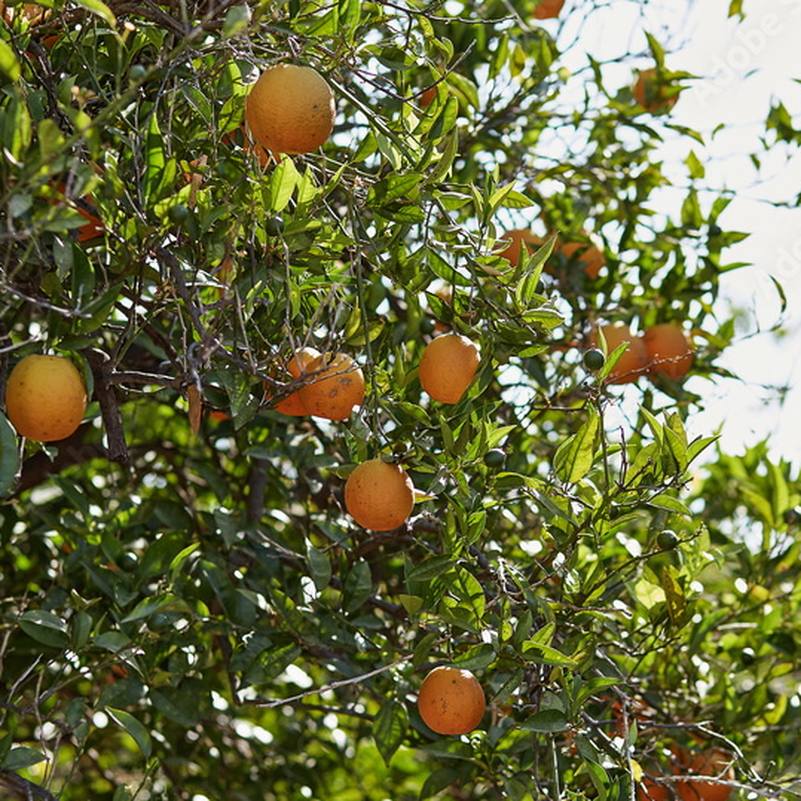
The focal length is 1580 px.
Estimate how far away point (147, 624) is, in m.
1.46
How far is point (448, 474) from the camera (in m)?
1.42
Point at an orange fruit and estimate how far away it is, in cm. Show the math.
Pixel: (290, 110)
Endpoints: (244, 104), (335, 115)
Size in the image = sqrt((335 - 244)**2 + (115 - 104)**2) = 92 px
Physical size ~ 7.6 cm
Distance = focal length * physical size / size in the image = 1580 * 7.6 / 92 = 130.5 cm
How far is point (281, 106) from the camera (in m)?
1.31
